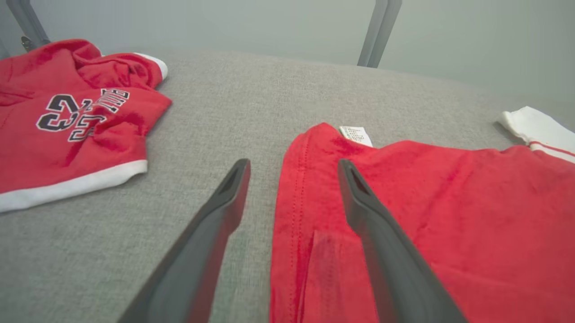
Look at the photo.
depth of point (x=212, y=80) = 26.4cm
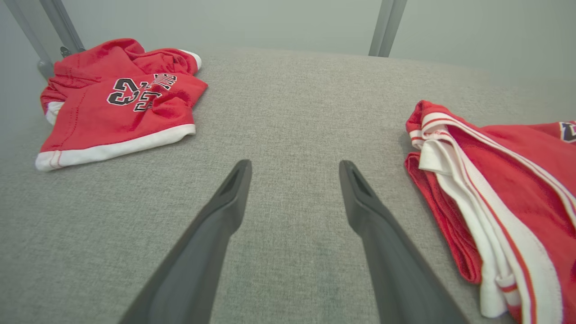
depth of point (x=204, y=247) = 6.6cm
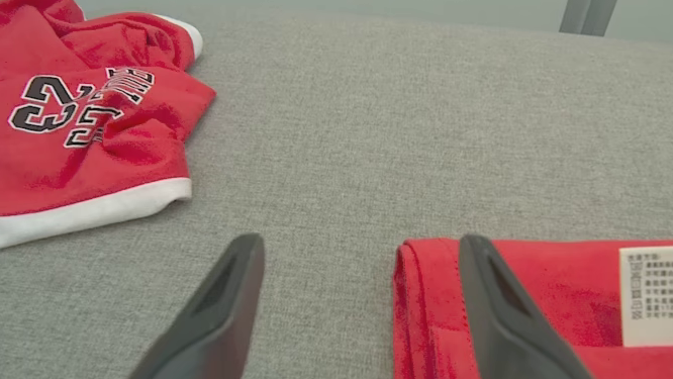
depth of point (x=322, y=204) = 21.9cm
